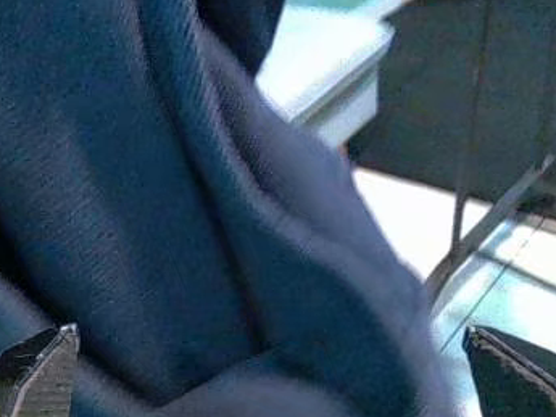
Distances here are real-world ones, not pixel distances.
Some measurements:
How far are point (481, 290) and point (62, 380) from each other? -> 0.999 meters
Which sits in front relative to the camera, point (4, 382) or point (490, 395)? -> point (4, 382)
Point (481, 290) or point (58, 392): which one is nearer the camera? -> point (58, 392)
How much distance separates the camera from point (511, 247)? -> 1.079 meters
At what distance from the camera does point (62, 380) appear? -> 0.098 meters
